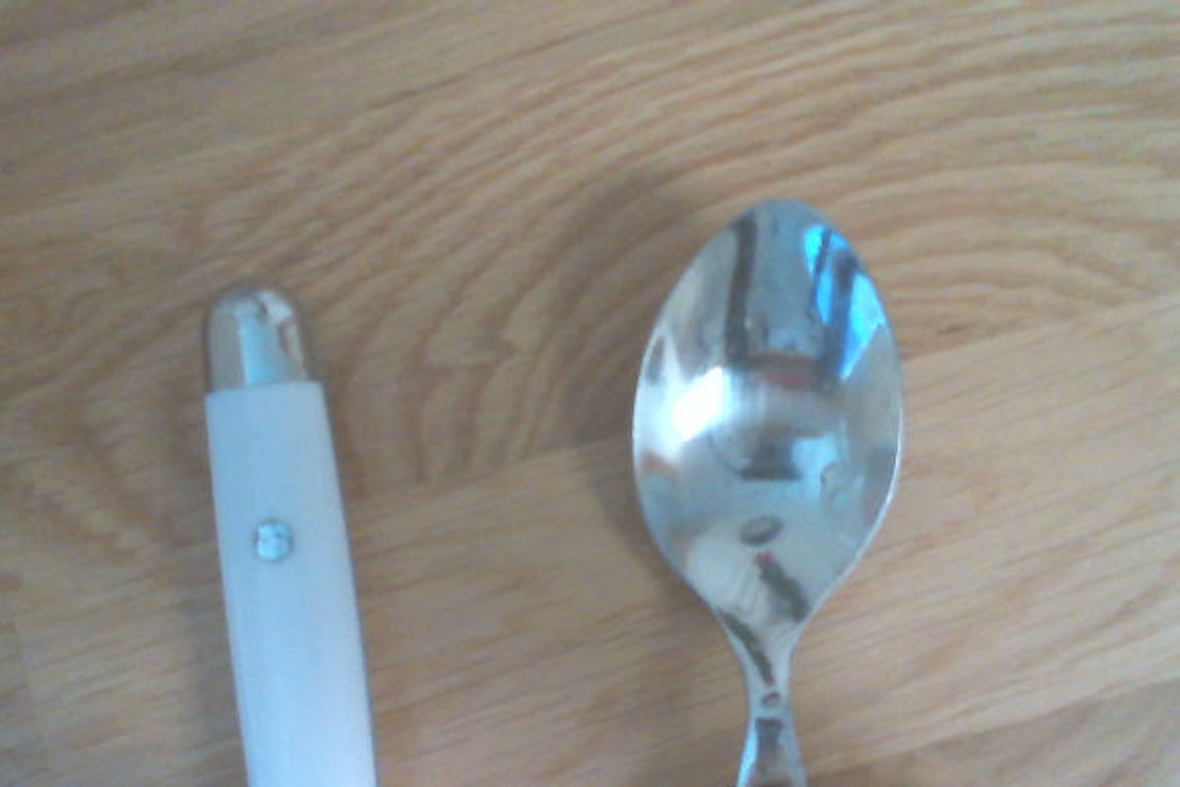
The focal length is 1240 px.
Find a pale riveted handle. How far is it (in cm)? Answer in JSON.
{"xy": [289, 655], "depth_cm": 14.9}
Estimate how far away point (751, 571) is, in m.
0.156
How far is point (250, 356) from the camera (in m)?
0.152
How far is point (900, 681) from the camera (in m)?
0.168
